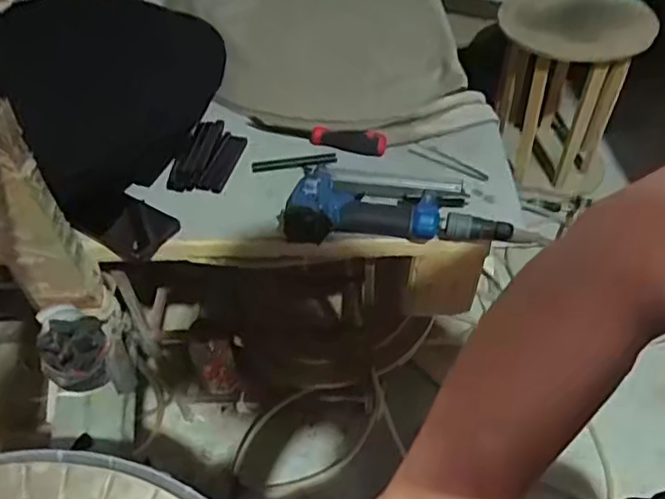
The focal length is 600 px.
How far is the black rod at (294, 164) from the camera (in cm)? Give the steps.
Endpoints: (251, 168), (337, 158)
Physical size ≈ 11.4 cm
Apparent size = √((337 - 251)² + (168 - 158)²) = 87 px
Distance = focal length × physical size / apparent size = 600 × 11.4 / 87 = 78.6 cm
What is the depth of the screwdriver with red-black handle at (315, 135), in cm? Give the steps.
Endpoints: (252, 125), (387, 141)
Physical size ≈ 18.5 cm
Apparent size = √((387 - 252)² + (141 - 125)²) = 136 px
Distance = focal length × physical size / apparent size = 600 × 18.5 / 136 = 81.6 cm
